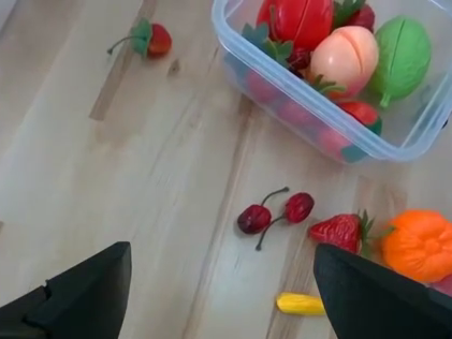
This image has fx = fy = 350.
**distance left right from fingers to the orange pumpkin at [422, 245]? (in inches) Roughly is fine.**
I'd say 6 inches to the right.

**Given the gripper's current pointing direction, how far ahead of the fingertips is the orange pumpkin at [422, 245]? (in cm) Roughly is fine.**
Looks like 11 centimeters.

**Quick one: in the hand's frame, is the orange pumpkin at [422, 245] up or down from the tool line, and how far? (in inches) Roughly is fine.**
It's 2 inches down.

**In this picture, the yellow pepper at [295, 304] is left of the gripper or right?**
Right, as far as I can tell.

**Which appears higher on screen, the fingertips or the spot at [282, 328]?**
In the image, the fingertips appear higher than the spot at [282, 328].

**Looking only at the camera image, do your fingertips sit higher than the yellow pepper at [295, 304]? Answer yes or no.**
Yes.

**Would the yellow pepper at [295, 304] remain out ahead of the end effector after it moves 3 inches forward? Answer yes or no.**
yes

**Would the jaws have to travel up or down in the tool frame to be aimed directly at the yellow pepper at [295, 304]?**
Shift down.

